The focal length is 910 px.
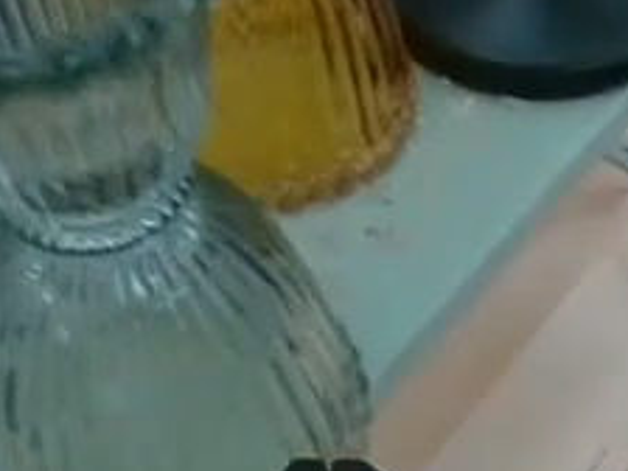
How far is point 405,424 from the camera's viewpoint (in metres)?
0.330

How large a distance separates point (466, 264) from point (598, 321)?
198mm

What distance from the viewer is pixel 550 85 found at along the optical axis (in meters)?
0.197

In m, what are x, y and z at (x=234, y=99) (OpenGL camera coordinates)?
(-0.015, 0.025, -0.171)

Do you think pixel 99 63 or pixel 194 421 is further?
pixel 194 421

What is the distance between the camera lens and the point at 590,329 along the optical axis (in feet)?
1.165

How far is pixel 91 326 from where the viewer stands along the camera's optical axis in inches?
4.81

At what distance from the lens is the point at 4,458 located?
0.129 m

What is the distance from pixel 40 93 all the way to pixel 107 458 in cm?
5.5

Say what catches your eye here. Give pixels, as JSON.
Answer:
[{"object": "pale glass holder", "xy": [105, 259]}]

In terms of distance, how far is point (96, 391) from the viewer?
0.124 metres

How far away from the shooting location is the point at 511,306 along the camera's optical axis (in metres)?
0.362

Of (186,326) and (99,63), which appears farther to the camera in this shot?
(186,326)

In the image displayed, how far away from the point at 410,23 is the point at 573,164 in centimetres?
4.7

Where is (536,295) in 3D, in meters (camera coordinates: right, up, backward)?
(0.087, -0.025, -0.366)

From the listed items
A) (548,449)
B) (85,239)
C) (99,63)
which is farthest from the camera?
(548,449)

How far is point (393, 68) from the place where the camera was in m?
0.185

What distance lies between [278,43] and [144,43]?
0.071 metres
